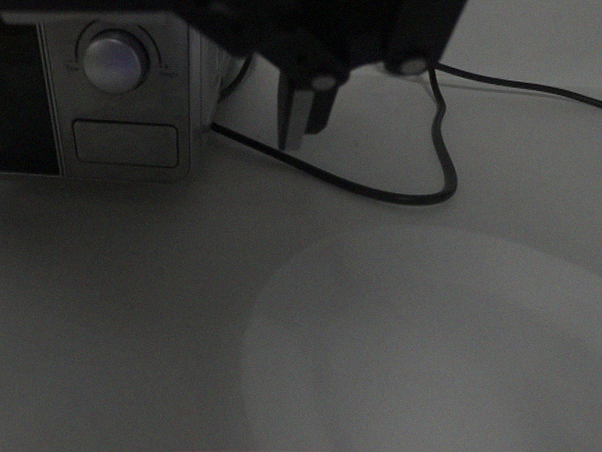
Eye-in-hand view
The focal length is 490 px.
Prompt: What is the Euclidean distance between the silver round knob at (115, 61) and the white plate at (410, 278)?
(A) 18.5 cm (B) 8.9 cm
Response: (A) 18.5 cm

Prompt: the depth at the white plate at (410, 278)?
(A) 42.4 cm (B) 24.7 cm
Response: (B) 24.7 cm

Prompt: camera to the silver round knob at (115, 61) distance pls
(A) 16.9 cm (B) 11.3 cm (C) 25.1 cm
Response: (C) 25.1 cm

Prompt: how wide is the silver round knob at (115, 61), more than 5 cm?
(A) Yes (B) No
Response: (B) No

